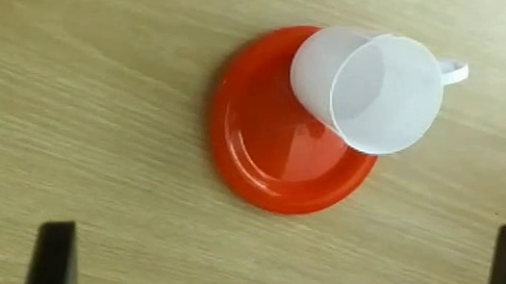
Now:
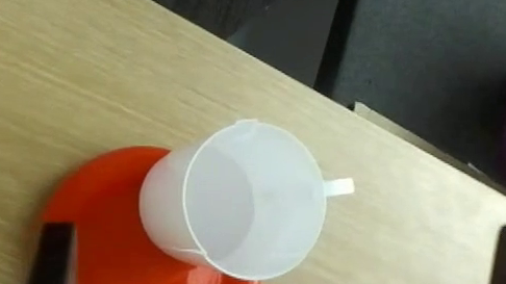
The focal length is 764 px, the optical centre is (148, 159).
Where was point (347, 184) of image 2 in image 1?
[462, 72]
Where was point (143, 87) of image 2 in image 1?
out of view
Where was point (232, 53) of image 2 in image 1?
out of view
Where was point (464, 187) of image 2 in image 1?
out of view
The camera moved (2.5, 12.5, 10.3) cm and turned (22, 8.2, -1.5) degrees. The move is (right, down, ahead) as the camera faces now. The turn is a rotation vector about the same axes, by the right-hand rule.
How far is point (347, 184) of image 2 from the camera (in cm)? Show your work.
Same point in image 1: (462, 72)
Lens distortion: small
With the camera's turn undone = (462, 72) rotated by (-22, -8.2, 1.5) degrees = (346, 375)
Disparity in y = 375 - 184 = 191 px
Pixels from centre = 375 - 159 = 216 px
Depth = (focal length * move down - pixels from centre * move ahead) / disparity = (764 * 12.5 - 216 * 10.3) / 191 = (9550 - 2224.8) / 191 = 7325.2 / 191 = 38.4 cm
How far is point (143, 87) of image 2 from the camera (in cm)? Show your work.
Same point in image 1: out of view, so can't triangulate
Depth: about 45.7 cm
